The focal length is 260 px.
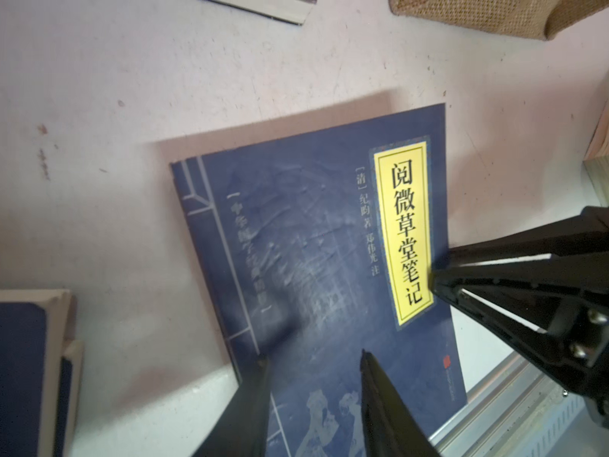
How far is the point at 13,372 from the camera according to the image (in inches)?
2.99

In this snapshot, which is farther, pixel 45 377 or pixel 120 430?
pixel 120 430

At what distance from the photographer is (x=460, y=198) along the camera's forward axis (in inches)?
7.22

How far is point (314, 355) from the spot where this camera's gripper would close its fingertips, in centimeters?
3.5

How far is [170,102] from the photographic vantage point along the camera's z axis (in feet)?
0.339

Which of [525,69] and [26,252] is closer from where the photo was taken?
[26,252]

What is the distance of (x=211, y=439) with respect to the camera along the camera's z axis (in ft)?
0.202

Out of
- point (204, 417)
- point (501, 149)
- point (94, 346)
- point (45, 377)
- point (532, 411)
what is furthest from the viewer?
point (532, 411)

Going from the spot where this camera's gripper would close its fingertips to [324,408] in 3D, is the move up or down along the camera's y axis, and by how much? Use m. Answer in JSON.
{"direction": "down", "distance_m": 0.039}

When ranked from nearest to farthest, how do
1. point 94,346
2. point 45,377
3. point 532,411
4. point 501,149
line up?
1. point 45,377
2. point 94,346
3. point 501,149
4. point 532,411

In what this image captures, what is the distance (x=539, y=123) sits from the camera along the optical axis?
224 millimetres

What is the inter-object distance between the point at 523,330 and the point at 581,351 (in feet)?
0.077

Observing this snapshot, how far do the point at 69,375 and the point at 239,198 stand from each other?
0.080m

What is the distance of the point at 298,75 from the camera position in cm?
12.3

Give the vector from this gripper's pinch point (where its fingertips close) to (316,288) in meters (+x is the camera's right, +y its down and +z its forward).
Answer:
(0.003, -0.022, 0.028)

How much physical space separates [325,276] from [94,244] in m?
0.094

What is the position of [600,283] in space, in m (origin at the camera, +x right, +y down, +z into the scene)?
(0.130, 0.023, 0.108)

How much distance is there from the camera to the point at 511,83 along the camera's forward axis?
20.0 cm

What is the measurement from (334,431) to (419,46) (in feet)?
0.713

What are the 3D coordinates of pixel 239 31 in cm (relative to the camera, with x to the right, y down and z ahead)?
(-2.8, -8.0, 11.1)

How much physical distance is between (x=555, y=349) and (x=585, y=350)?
0.039 feet

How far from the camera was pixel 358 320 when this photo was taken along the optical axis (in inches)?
5.43

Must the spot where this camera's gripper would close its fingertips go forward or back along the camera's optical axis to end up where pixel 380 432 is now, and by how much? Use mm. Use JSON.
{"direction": "back", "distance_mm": 28}

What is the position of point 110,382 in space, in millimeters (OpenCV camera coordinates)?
(-77, 57, 105)

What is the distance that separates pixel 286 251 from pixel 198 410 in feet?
0.264

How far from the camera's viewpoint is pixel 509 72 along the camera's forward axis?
0.199 metres

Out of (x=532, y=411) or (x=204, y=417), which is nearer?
(x=204, y=417)
